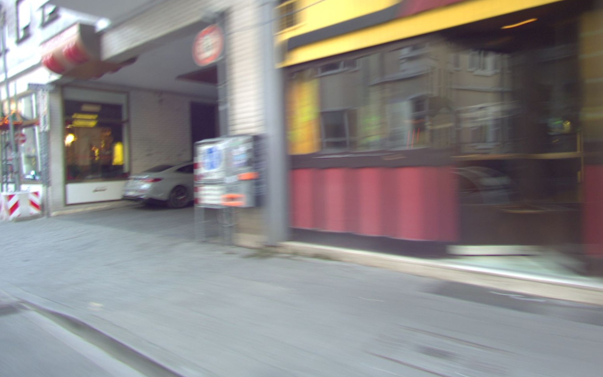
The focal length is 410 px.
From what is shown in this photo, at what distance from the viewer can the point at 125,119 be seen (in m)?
13.6

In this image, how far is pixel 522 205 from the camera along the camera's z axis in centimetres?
457

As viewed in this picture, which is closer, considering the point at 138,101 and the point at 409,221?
the point at 409,221

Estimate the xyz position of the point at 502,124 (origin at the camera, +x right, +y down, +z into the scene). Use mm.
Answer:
(2651, -822, 5327)

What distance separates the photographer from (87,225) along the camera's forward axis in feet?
32.8

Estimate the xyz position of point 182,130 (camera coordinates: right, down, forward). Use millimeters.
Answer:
(-4436, -2119, 15037)

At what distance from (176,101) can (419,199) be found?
1218 centimetres

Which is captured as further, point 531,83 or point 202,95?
point 202,95

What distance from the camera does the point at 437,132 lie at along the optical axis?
4497 millimetres

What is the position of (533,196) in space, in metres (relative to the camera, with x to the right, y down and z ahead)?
(2.65, 0.08, 4.65)

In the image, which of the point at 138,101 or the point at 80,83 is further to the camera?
the point at 138,101

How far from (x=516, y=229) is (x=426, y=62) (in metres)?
2.09

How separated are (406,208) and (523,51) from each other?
2242 mm

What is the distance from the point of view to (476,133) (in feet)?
28.9

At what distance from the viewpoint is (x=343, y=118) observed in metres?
6.33

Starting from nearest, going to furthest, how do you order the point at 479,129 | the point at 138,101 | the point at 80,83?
the point at 479,129 < the point at 80,83 < the point at 138,101

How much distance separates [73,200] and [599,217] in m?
12.7

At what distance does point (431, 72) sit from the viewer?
447 cm

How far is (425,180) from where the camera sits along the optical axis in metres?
4.61

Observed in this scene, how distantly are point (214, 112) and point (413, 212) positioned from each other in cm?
1353

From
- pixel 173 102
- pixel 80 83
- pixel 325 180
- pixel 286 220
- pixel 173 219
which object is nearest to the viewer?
pixel 325 180

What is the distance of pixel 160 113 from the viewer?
14302 mm

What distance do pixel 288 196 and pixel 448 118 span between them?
250 cm
